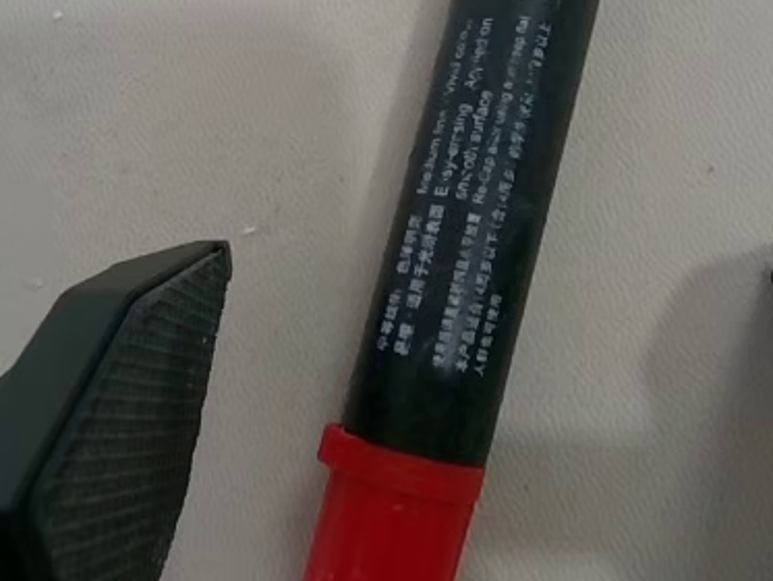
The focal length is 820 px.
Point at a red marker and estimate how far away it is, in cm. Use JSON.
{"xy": [411, 443], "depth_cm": 8.9}
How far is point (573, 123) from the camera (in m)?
0.107
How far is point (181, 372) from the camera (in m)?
0.083
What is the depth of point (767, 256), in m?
0.102
